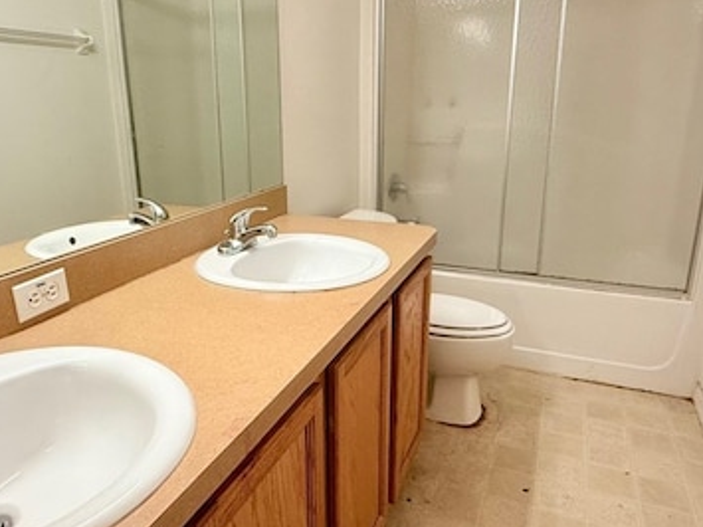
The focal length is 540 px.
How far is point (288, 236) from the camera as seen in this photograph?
61.4 inches

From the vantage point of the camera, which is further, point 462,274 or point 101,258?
point 462,274

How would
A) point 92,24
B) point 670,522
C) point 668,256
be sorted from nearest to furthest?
1. point 92,24
2. point 670,522
3. point 668,256

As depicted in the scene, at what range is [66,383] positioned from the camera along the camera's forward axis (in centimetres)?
80

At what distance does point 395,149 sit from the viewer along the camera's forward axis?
2675 millimetres

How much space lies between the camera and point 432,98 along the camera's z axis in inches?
105

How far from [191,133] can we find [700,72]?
6.73 ft

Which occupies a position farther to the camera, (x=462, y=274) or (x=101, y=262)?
(x=462, y=274)

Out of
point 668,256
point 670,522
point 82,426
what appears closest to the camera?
point 82,426

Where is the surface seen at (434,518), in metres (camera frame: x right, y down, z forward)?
(0.24, 0.76, 1.65)

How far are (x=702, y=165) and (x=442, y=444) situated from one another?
5.03 feet

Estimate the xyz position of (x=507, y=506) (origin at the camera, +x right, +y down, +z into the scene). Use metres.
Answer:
(0.48, 0.75, 1.71)

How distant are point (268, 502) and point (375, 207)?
199cm

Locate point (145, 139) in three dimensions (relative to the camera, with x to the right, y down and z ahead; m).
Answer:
(-0.50, -0.30, 1.25)

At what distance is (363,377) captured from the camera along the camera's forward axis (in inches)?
45.3

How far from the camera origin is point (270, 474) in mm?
788

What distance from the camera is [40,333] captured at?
927 mm

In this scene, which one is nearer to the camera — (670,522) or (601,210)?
(670,522)

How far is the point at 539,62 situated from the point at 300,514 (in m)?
2.18

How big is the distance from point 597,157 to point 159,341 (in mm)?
2234

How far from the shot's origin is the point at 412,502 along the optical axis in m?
1.71

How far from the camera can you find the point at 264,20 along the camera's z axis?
162cm

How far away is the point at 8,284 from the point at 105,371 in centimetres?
29
